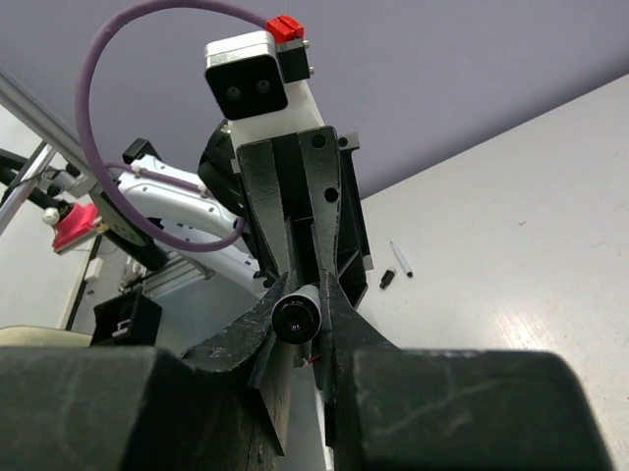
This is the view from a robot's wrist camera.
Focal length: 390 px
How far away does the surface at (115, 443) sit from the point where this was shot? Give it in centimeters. 3.0 cm
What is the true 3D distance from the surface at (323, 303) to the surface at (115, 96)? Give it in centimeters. 62.8 cm
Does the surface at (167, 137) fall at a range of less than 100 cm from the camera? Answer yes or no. Yes
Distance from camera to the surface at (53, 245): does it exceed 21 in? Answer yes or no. Yes
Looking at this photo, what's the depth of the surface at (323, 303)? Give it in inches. 4.5 in
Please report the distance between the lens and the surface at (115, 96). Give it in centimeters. 59.8 cm
